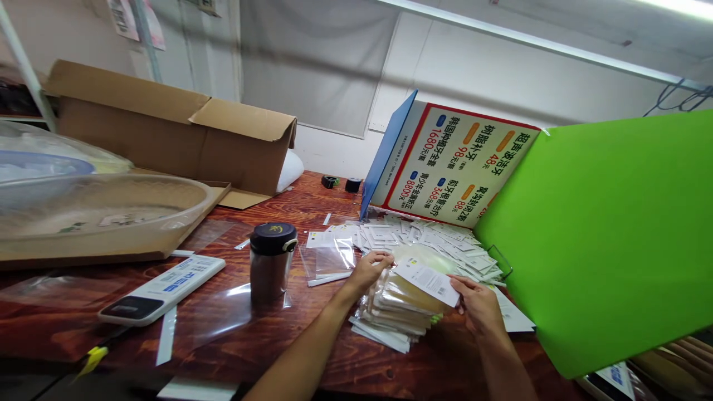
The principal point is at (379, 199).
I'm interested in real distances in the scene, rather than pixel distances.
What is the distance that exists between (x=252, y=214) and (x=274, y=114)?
1.719 feet

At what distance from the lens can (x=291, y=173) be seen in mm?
877

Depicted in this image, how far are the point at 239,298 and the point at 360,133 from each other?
1.976 m

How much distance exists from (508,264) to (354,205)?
68.2 centimetres

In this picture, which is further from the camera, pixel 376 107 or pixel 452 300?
pixel 376 107

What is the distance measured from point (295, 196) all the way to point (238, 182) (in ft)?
0.827

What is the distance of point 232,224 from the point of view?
55.2 cm

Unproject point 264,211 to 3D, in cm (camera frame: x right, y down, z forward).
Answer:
(-43.3, 6.2, 66.8)

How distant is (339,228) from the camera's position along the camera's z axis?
0.645m

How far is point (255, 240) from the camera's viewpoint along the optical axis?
26.4cm

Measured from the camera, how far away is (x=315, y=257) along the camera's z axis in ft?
1.599

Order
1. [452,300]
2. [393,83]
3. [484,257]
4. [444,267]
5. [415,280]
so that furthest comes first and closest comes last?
[393,83], [484,257], [444,267], [415,280], [452,300]

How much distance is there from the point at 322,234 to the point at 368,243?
0.529ft

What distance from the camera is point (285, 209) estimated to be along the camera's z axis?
2.337 ft

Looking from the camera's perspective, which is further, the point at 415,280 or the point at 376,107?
the point at 376,107

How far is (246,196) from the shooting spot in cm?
74.0

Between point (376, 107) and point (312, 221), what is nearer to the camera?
point (312, 221)

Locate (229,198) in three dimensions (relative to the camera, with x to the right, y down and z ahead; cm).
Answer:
(-59.2, -0.1, 69.8)

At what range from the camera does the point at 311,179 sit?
1.178 meters

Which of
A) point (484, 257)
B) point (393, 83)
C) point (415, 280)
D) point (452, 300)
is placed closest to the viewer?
point (452, 300)

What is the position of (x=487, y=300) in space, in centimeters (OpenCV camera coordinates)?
(18.6, 23.2, 30.3)

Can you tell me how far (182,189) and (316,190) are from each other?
52.8 cm

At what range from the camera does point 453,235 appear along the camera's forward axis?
74.0 centimetres
